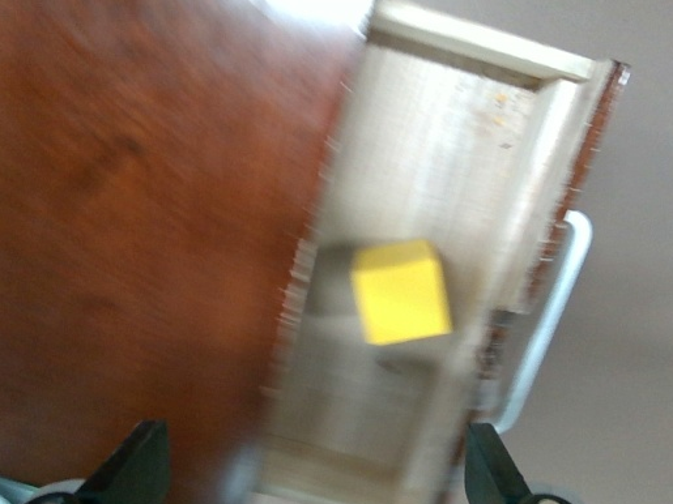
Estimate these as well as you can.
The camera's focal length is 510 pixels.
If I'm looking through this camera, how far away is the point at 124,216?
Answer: 26.7 centimetres
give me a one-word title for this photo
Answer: drawer
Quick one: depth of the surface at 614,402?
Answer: 48.9 centimetres
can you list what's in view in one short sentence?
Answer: there's an open wooden drawer with a yellow block inside, a pale curved handle, a glossy reddish-brown wooden surface and two dark gripper fingers.
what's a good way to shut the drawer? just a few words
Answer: push its front gently inward
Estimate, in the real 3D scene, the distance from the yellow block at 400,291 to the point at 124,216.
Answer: 16.0 centimetres
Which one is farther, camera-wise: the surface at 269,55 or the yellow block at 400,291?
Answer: the yellow block at 400,291
